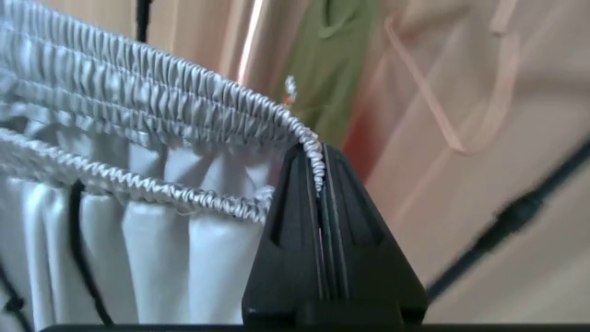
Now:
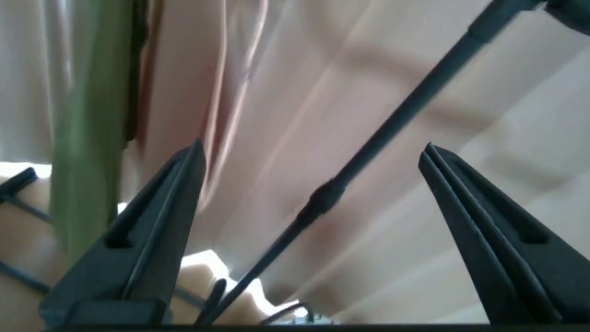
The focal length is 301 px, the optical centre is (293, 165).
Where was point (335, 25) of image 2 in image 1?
[492, 49]
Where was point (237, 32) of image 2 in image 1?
[386, 68]
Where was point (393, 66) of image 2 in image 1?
[563, 85]
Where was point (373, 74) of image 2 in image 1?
[537, 96]
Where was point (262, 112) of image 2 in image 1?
[402, 148]
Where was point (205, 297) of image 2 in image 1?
out of view
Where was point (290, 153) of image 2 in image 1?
[430, 193]
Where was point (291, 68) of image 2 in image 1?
[439, 98]
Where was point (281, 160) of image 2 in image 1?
[418, 202]
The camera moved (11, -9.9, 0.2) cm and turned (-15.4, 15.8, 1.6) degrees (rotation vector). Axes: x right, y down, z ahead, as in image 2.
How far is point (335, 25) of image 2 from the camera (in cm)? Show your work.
Match in image 1: (492, 49)
Lens distortion: small
Without the rotation = (492, 49) rotated by (15.4, -15.8, -1.6) degrees = (404, -37)
Parallax in x = 404 - 335 = 69 px
Pixels from centre = 404 - 293 = 111 px
Depth = (focal length * move right - pixels from centre * move ahead) / parallax = (301 * 11 - 111 * 0.2) / 69 = (3311 - 22.2) / 69 = 3288.8 / 69 = 47.7 cm
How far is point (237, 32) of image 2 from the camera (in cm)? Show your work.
Match in image 1: (386, 68)
Lens distortion: small
Without the rotation = (386, 68) rotated by (15.4, -15.8, -1.6) degrees = (302, -27)
Parallax in x = 302 - 237 = 65 px
Pixels from centre = 302 - 293 = 9 px
Depth = (focal length * move right - pixels from centre * move ahead) / parallax = (301 * 11 - 9 * 0.2) / 65 = (3311 - 1.8) / 65 = 3309.2 / 65 = 50.9 cm
